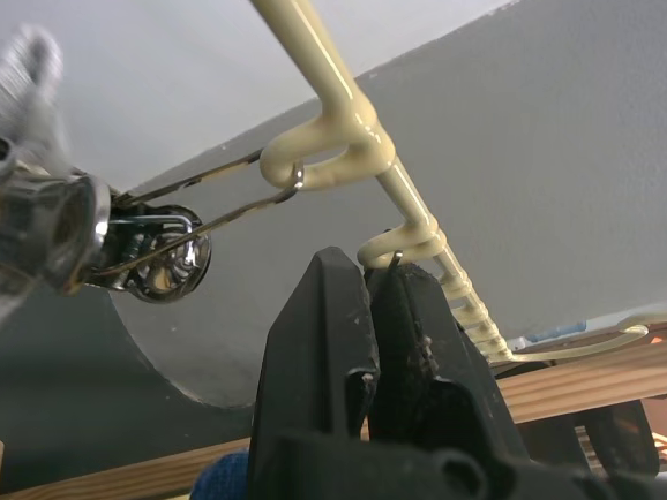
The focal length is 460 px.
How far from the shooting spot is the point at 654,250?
1.691 ft

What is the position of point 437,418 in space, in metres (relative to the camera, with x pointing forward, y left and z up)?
(0.065, -0.015, -0.024)

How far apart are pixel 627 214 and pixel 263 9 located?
23.22 inches

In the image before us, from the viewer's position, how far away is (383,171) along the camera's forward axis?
9.0 centimetres

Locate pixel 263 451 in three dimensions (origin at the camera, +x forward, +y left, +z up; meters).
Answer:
(0.061, 0.009, -0.027)

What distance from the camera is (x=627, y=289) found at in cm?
52.6

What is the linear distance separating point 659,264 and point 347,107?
0.56 meters

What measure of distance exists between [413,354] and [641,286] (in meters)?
0.56

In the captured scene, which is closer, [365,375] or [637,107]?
[365,375]

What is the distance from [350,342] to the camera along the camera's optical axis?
0.07 m

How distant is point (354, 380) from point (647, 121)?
2.013ft

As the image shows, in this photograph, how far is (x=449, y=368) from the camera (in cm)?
6.6

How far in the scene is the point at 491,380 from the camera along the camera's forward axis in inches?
2.73

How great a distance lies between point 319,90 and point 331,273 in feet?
0.11

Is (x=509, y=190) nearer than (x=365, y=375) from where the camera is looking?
No

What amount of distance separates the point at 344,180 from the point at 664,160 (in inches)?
22.60

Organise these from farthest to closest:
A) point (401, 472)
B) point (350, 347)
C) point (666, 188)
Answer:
point (666, 188), point (350, 347), point (401, 472)

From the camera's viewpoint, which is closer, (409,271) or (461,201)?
(409,271)

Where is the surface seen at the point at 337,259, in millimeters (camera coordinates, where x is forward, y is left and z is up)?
(91, -1, -2)

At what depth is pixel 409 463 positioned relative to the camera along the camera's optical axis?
1.89 inches

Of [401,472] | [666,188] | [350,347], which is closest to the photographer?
[401,472]

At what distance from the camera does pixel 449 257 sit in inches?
5.20

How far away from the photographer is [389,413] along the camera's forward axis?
2.75 inches
